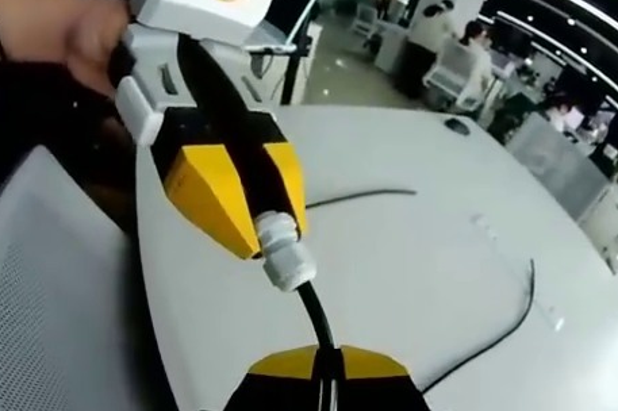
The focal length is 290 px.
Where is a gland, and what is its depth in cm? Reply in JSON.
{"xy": [287, 256], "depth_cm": 10.9}
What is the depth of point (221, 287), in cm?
31.2
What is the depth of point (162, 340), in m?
0.25
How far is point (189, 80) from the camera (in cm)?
14.1
